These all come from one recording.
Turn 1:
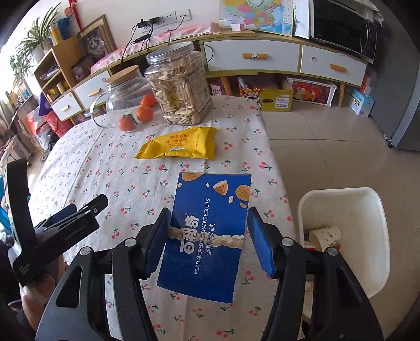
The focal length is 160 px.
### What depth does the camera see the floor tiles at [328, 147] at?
59.8 centimetres

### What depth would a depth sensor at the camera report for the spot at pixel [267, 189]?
20.7 centimetres

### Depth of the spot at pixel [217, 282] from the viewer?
8.7 centimetres

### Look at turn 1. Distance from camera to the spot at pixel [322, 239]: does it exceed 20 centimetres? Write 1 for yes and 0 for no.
1

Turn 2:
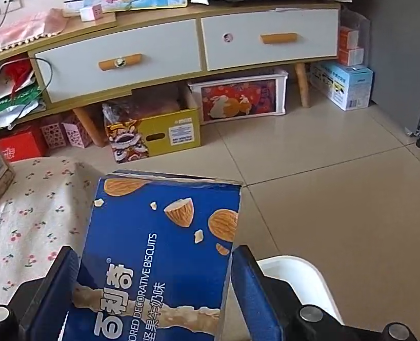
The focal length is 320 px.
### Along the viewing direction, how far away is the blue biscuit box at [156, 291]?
10.0 centimetres

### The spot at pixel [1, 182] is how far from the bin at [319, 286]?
43.1 centimetres

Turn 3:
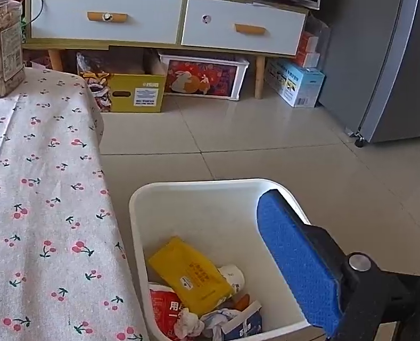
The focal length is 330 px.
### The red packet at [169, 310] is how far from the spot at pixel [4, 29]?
45.0 centimetres

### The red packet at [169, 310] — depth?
44.3 centimetres

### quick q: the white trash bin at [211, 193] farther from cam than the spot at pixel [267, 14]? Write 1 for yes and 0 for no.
0

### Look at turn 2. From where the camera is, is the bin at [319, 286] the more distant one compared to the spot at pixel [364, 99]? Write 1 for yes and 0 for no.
0

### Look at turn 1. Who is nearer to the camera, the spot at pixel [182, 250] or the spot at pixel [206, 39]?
the spot at pixel [182, 250]

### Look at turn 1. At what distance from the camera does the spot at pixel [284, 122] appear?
72.1 centimetres

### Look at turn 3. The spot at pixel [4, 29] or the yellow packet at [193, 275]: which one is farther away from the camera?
the yellow packet at [193, 275]

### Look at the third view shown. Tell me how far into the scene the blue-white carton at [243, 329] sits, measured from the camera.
42.1 centimetres

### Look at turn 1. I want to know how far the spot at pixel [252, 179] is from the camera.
21.9 centimetres

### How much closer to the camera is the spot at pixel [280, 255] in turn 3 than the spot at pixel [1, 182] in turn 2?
27.1 centimetres

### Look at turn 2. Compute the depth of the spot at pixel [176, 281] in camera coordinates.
10.2 centimetres

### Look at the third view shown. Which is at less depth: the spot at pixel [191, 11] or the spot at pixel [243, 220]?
the spot at pixel [243, 220]

